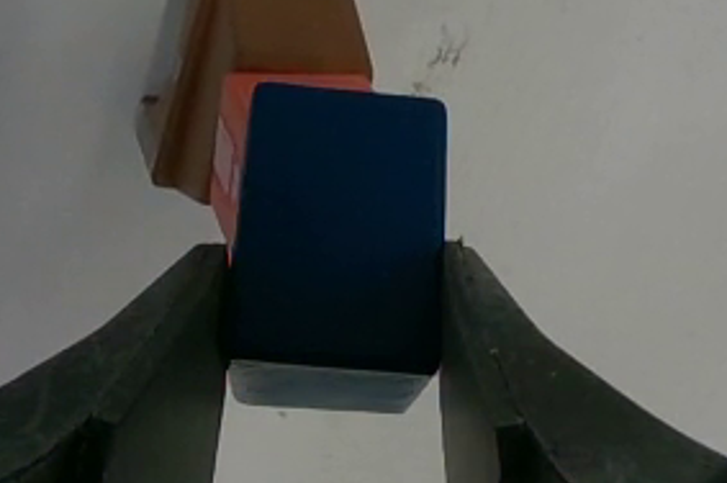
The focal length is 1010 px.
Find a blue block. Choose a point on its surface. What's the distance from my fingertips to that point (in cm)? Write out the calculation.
Where the fingertips would meet: pixel (332, 266), depth ≈ 14.9 cm
Blue block: pixel (340, 227), depth ≈ 14.1 cm
Forward = object depth − fingertip depth = 14.1 − 14.9 = -0.8 cm
Right of the fingertips ≈ 0.1 cm
Down from the fingertips ≈ -0.6 cm
Total distance = √(forward² + right² + down²) = √((-0.8)² + 0.1² + (-0.6)²) = 1.0 cm
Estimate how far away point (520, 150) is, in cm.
30.1
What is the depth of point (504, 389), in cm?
9.0
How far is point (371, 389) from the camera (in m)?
0.14
